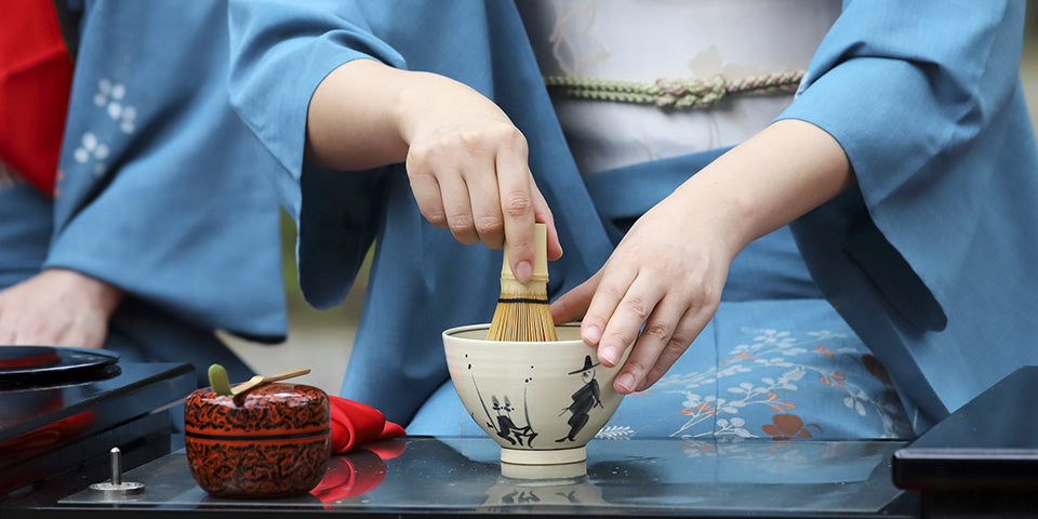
Question: What's the range from the camera to point (753, 402) (millimetres)? A rough figure will do.
Answer: 1356 millimetres

Question: What's the range from the camera to the green obijime cord (millimetres)? A rough figure will do.
Answer: 1598 millimetres

Question: What's the range from the camera to the tea bowl foot ring (millimetres)? A rough figure will do.
Answer: 1131 millimetres

Question: What's the range from the camera to the green bamboo tea scoop (millimetres)? A rough figure will do.
Answer: 1048 millimetres

Question: What's the range from the camera to the bamboo tea whisk (millimetres)? A rough figure will do.
Answer: 1141 millimetres

Question: What's the range from the camera to the white tea bowl (millimetres)? A rough figure will do.
Answer: 1105 millimetres

